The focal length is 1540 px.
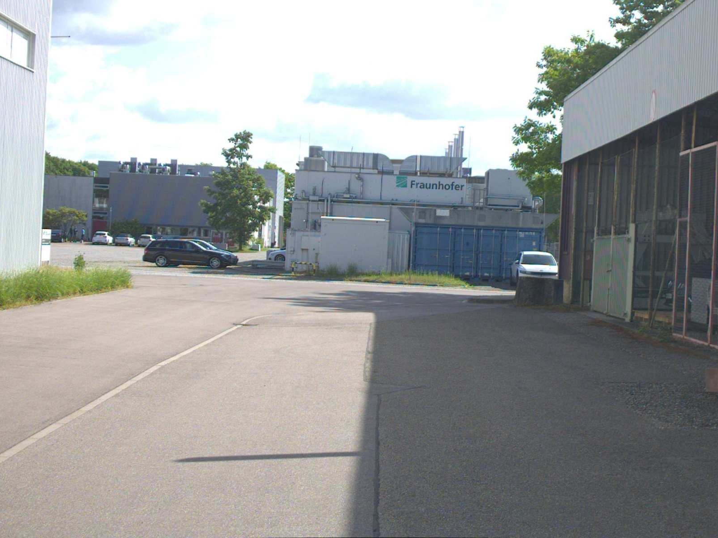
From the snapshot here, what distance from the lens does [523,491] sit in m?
9.89

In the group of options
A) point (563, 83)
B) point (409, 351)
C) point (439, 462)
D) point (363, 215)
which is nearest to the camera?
point (439, 462)

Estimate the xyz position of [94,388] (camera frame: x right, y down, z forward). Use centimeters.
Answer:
(-275, 123, 1603)

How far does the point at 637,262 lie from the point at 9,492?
80.6 ft

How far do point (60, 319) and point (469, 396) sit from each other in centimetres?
1231

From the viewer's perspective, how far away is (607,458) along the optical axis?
37.4ft

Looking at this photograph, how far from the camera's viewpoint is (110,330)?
25.0m

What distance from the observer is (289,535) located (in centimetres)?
824

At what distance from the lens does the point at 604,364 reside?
2080cm

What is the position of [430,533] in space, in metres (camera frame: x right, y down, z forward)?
(0.39, 1.43, 8.34)

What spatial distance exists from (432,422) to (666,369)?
7.25m

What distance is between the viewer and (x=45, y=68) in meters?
40.6

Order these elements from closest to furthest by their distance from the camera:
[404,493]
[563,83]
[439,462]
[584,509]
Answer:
[584,509], [404,493], [439,462], [563,83]

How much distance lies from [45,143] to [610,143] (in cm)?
1523

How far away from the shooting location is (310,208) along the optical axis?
76.7 meters

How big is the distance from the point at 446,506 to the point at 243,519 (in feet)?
4.30

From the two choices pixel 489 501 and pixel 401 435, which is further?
pixel 401 435

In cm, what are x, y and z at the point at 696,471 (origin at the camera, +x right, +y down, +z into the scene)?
(237, 142, 1080)

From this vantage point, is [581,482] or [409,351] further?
[409,351]

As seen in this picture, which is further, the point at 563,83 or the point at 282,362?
the point at 563,83

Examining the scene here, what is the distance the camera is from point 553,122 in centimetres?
5227

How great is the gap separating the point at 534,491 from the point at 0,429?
4878 mm

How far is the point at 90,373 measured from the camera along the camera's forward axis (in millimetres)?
17463
